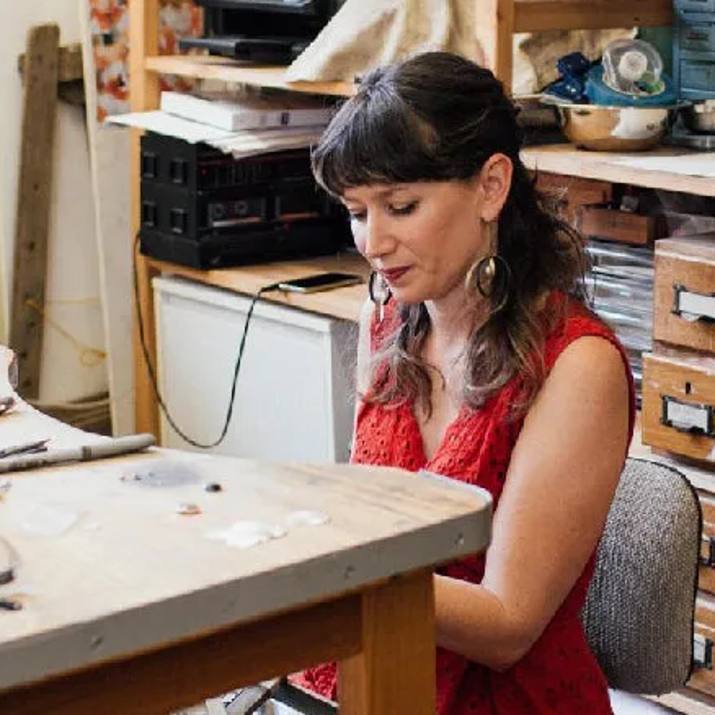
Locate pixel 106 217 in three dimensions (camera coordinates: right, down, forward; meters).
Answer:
(-0.53, -0.30, 4.03)

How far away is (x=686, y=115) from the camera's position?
2.84m

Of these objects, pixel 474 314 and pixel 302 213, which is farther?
pixel 302 213

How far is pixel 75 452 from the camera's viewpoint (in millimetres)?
1581

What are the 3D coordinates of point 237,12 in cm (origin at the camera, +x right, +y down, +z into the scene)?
(-23, -65, 357)

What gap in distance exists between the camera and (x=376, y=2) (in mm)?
3109

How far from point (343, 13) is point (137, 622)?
6.88 ft

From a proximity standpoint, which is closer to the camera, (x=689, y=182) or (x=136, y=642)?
(x=136, y=642)

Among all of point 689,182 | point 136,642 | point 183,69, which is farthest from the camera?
point 183,69

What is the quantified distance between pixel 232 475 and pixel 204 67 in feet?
6.90

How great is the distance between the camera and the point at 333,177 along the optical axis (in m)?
1.84

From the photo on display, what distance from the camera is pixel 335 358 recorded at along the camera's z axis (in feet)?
10.9

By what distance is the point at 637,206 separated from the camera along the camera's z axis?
2897 mm

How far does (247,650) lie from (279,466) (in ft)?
0.70

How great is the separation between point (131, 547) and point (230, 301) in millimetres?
2213

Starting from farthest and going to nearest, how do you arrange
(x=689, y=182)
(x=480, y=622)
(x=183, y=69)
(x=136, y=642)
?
(x=183, y=69)
(x=689, y=182)
(x=480, y=622)
(x=136, y=642)

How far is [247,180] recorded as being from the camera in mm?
3509

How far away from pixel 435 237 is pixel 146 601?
71 centimetres

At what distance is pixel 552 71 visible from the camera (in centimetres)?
305

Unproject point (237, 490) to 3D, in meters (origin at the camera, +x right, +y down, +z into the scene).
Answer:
(-0.09, 0.10, 1.43)

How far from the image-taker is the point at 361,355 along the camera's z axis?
2.10 metres

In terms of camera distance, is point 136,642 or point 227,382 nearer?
point 136,642

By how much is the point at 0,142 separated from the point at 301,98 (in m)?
0.75
